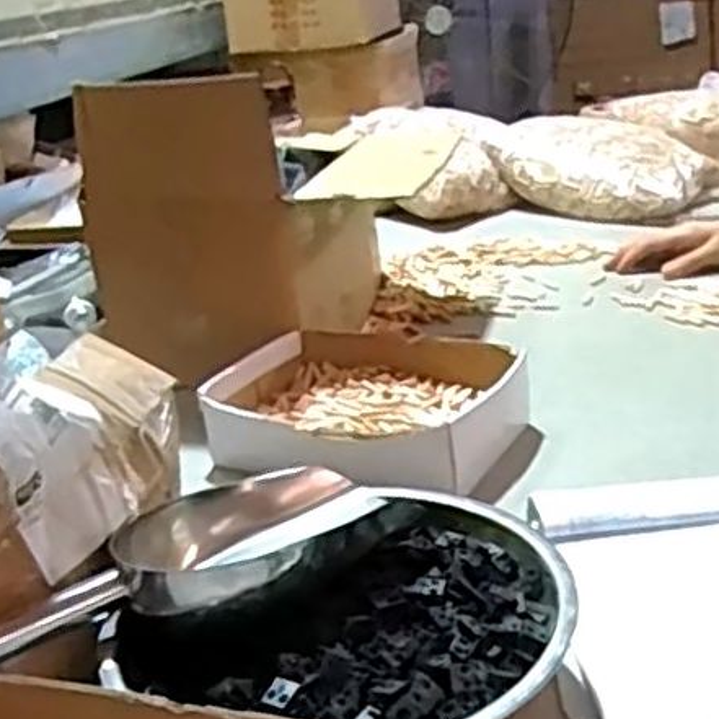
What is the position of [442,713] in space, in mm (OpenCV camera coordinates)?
(38, 161, 467)

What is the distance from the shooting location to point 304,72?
163.8 cm

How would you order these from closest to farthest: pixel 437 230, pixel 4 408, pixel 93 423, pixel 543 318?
pixel 4 408, pixel 93 423, pixel 543 318, pixel 437 230

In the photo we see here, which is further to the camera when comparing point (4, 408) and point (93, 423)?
point (93, 423)

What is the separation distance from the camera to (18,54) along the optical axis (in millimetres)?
1246

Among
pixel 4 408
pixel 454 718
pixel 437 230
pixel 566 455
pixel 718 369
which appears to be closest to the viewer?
pixel 454 718

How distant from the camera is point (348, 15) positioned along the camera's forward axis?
168.2 cm

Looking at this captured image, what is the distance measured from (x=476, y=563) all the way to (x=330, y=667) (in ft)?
0.45

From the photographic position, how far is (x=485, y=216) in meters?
1.51

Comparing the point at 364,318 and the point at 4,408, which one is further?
the point at 364,318

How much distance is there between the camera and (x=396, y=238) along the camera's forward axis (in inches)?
54.24

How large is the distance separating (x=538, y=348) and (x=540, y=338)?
0.153 feet

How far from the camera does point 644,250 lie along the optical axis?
1.21 m

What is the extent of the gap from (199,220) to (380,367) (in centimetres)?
21.5

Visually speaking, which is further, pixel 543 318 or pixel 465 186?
pixel 465 186

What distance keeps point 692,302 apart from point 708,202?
39.5 cm

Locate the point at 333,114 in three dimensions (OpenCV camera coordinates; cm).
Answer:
(-4.2, -39.2, 169.7)

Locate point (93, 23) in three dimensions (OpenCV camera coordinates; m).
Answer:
(-0.349, -0.440, 1.393)

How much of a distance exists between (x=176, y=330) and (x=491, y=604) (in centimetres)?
55.0

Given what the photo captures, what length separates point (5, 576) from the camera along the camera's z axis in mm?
527

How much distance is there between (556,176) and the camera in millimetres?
1438

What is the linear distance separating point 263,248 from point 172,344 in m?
0.15

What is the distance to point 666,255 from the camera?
120.0cm
